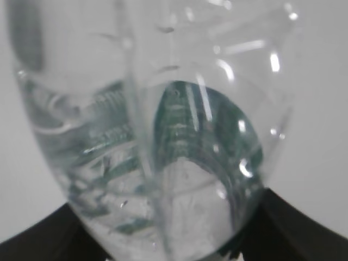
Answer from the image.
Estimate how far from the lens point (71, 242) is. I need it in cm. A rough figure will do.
Around 7 cm.
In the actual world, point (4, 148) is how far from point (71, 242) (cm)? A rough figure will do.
Around 29 cm.
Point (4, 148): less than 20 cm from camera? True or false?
False.
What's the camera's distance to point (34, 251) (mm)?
Around 61 mm.
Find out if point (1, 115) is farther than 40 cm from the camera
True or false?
False.
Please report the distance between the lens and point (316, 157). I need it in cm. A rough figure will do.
Around 26 cm.
